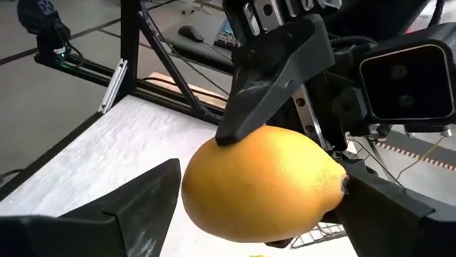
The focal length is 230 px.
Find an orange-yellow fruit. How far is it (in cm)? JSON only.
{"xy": [261, 183], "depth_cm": 8.5}
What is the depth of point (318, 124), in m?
0.161
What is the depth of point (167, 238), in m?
0.407
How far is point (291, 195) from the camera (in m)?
0.083
